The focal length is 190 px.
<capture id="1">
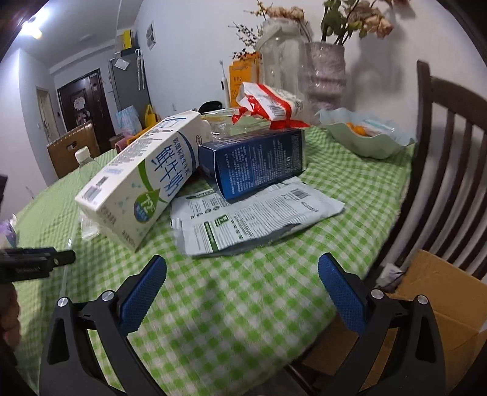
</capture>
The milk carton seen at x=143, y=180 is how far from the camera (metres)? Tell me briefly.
About 0.176 metres.
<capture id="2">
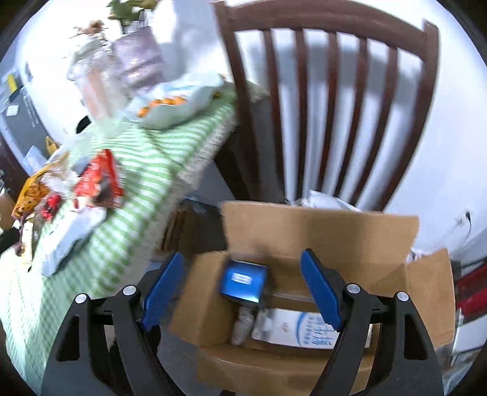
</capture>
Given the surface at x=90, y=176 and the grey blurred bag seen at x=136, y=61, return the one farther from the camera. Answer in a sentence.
I think the grey blurred bag seen at x=136, y=61.
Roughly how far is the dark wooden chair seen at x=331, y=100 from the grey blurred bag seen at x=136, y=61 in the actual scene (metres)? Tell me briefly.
Roughly 0.437 metres in a straight line.
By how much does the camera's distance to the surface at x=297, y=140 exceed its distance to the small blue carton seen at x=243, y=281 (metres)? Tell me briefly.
Approximately 0.101 metres.
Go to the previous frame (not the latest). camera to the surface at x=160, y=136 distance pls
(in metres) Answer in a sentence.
It's 0.206 metres away.
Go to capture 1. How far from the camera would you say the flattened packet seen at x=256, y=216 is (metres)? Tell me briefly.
Estimated at 0.189 metres.
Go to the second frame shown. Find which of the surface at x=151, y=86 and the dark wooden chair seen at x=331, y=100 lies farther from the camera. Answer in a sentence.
The surface at x=151, y=86 is further.
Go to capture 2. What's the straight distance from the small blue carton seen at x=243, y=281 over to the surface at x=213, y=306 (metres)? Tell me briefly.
Straight line: 0.059 metres.
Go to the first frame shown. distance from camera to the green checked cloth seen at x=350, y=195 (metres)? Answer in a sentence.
It's roughly 0.198 metres from the lens.
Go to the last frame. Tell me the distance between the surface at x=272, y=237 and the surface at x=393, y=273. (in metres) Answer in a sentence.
They're about 0.227 metres apart.
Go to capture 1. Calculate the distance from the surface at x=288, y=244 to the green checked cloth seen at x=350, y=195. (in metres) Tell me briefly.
Roughly 0.105 metres.
